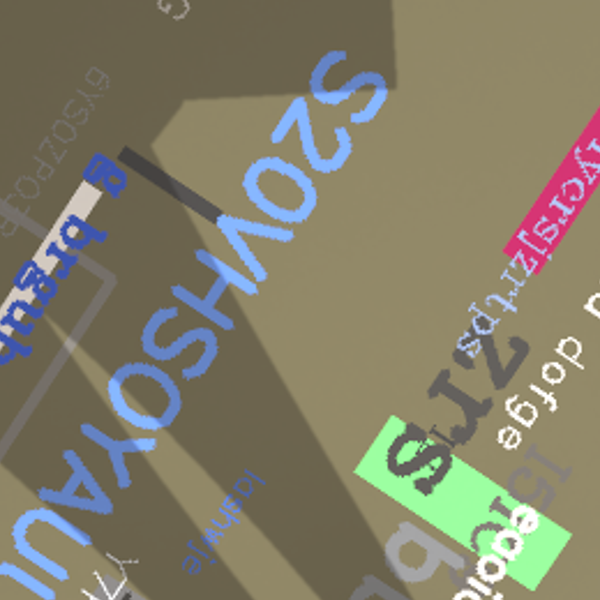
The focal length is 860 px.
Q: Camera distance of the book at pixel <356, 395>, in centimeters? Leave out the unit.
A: 10.2
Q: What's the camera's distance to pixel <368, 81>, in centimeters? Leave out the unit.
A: 10.5
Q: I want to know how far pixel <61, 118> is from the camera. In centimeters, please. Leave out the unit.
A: 10.8
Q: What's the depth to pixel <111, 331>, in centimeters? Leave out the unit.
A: 10.5
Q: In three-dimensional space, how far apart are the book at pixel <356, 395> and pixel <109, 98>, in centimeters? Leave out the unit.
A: 4.6
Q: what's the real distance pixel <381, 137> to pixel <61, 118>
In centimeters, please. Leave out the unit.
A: 3.8
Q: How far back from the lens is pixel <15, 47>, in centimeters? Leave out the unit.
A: 11.0
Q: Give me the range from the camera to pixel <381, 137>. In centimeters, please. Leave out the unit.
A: 10.4
